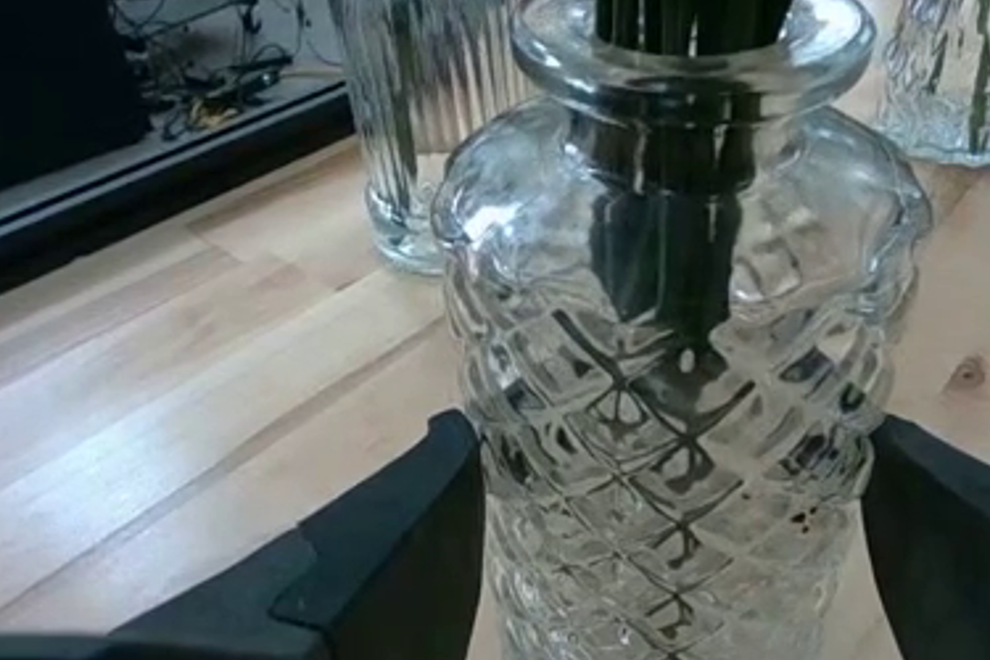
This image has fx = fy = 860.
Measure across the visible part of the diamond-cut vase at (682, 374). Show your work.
True span ≈ 4.8 cm
Edges: (463, 374), (888, 374)
Span in the image = 888 − 463 = 425 px
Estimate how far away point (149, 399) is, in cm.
24.7
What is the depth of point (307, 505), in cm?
21.1
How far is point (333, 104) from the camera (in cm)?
37.7
